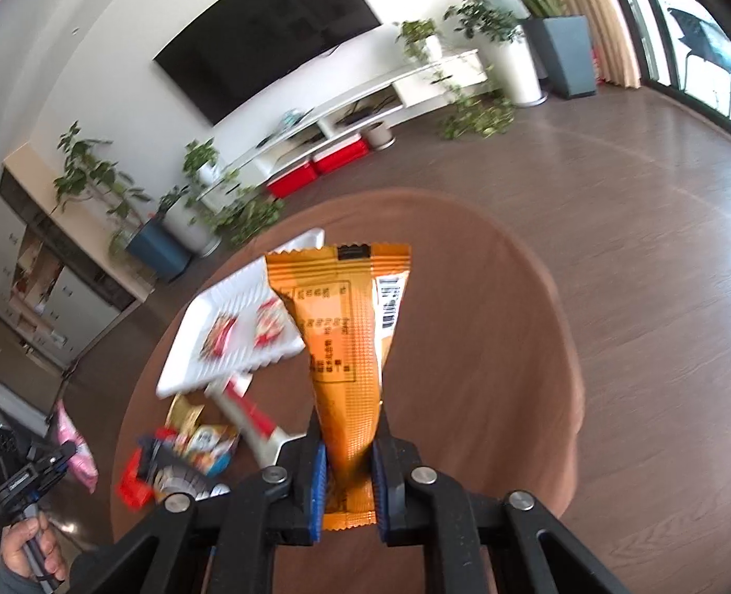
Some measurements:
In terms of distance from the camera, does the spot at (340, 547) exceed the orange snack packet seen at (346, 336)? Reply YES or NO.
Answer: YES
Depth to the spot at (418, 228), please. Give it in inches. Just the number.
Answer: 14.1
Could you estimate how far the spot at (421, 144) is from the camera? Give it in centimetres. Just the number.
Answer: 176.2
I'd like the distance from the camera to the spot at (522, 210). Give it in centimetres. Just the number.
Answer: 102.6
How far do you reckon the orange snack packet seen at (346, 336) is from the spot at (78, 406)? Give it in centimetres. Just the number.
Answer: 398.6
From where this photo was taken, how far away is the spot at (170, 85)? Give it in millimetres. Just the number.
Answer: 1622
